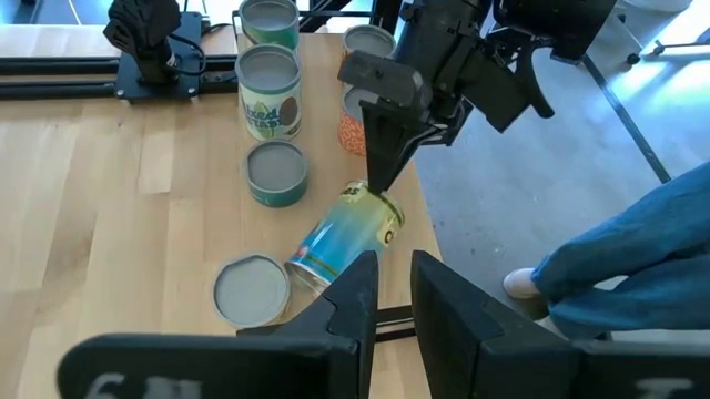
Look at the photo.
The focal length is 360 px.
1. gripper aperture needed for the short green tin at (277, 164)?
about 5.9 cm
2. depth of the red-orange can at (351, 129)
about 39.1 cm
